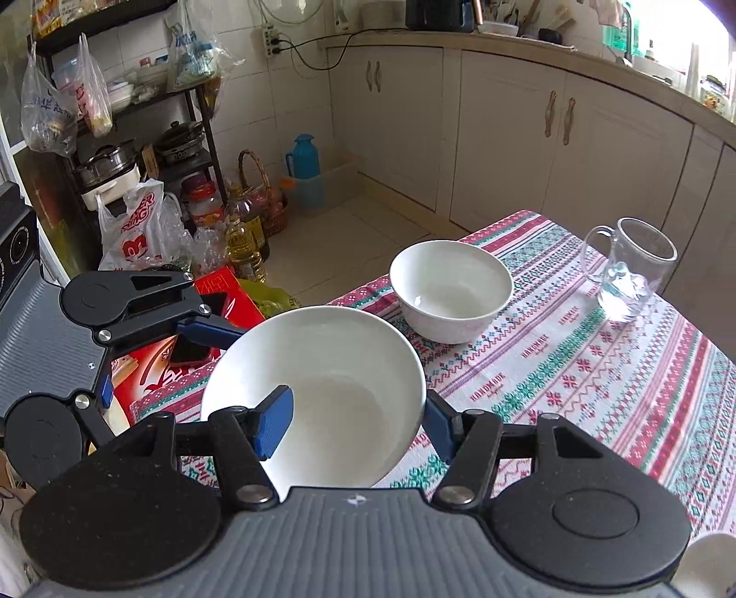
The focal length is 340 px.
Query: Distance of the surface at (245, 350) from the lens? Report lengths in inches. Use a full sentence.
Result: The surface at (245, 350) has a depth from the camera of 6 inches.
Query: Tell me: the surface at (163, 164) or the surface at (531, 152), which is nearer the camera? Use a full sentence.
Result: Of the surface at (163, 164) and the surface at (531, 152), the lower depth value goes to the surface at (531, 152).
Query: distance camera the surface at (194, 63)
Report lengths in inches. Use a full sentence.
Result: The distance from the camera to the surface at (194, 63) comes out to 30 inches.
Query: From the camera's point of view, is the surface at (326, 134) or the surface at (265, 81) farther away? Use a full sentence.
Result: Between the surface at (265, 81) and the surface at (326, 134), the greater distance from the camera belongs to the surface at (326, 134).
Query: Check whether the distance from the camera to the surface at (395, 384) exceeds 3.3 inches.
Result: yes
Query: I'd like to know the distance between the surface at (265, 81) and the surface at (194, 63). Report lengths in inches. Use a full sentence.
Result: The distance from the surface at (265, 81) to the surface at (194, 63) is 24 inches.
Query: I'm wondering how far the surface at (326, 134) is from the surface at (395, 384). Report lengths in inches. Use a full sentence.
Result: The direct distance between the surface at (395, 384) and the surface at (326, 134) works out to 70 inches.
